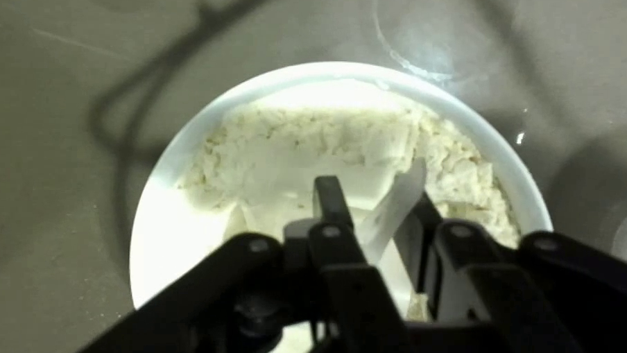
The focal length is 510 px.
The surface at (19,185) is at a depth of 28.5 centimeters.
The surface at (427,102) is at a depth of 21.1 centimeters.
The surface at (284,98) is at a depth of 20.8 centimeters.
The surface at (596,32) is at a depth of 24.9 centimeters.
